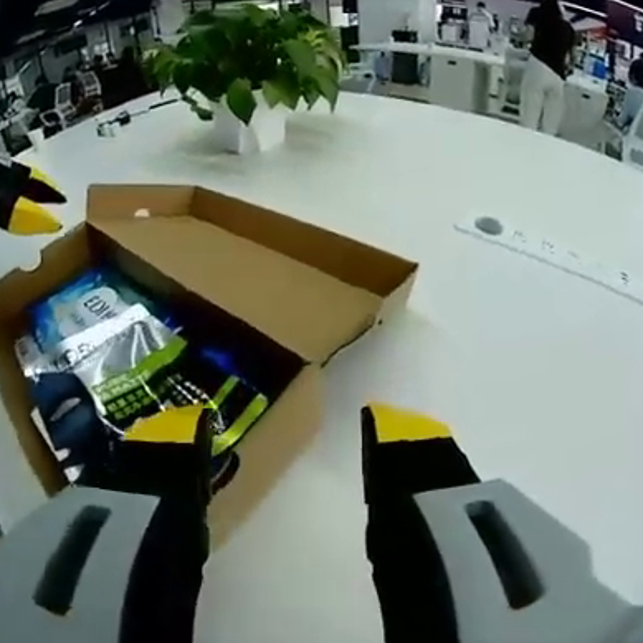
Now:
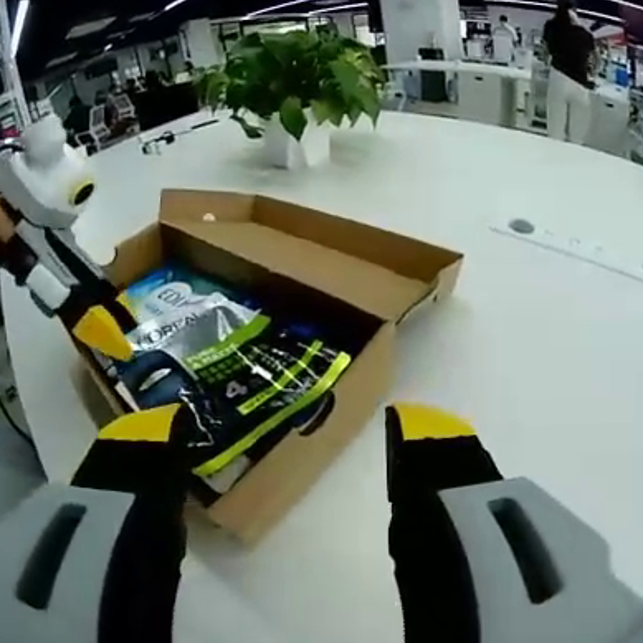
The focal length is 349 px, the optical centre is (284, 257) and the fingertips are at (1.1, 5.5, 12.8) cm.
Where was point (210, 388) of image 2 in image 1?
[117, 425]
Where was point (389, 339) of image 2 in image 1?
[314, 381]
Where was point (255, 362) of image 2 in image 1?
[165, 397]
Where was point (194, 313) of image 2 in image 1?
[113, 329]
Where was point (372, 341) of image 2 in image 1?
[292, 385]
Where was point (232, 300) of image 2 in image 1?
[153, 314]
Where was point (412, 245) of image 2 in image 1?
[362, 251]
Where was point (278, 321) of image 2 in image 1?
[194, 346]
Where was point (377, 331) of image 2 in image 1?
[298, 374]
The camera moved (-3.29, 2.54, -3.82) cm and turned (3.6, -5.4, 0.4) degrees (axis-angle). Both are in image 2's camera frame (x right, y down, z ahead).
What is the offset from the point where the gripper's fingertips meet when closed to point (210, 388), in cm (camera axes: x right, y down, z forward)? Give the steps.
Same point in image 1: (117, 425)
Lens distortion: too large to triangulate
Depth ≈ 20.7 cm
Right of the camera ≈ -4.7 cm
Down from the camera ≈ 8.4 cm
Offset = (right, down, depth) - fingertips = (-4.7, 8.4, 20.7) - (1.1, 5.5, 12.8) = (-5.8, 2.9, 7.9) cm
If I closed now, would that point be between the fingertips? no
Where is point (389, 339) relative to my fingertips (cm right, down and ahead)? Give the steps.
Same point in image 1: (314, 381)
Lens distortion: small
Corrected for the turn = (314, 381) rotated by (-3.6, 5.4, -0.4) degrees = (350, 408)
Shift in y = 408 - 339 = 69 px
Pixels from centre = 408 - 257 = 151 px
Depth = (focal length * move down - pixels from centre * move ahead) / shift = (349 * 2.54 - 151 * (-3.82)) / 69 = (886.46 - (-576.82)) / 69 = 1463.28 / 69 = 21.2 cm
Right of the camera ≈ 6.7 cm
Down from the camera ≈ 5.3 cm
Offset = (right, down, depth) - fingertips = (6.7, 5.3, 21.2) - (1.1, 5.5, 12.8) = (5.6, -0.2, 8.4) cm
If I closed now, would that point be between the fingertips? no
